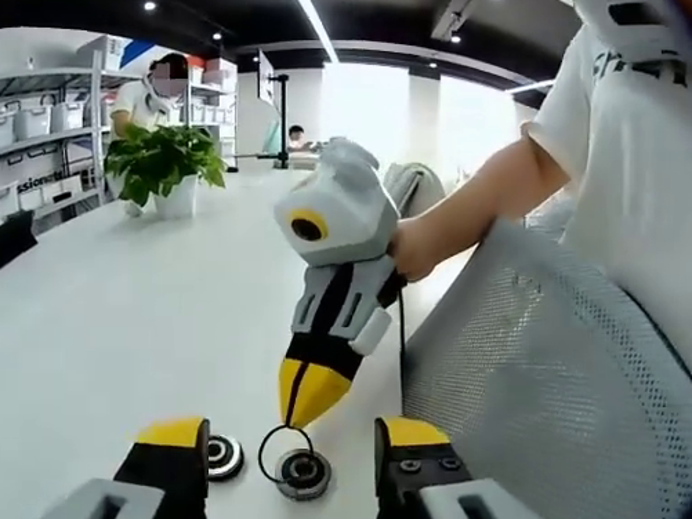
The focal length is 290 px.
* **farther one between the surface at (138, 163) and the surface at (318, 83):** the surface at (318, 83)
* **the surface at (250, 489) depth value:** 6 inches
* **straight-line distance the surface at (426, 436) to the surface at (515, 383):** 5 inches
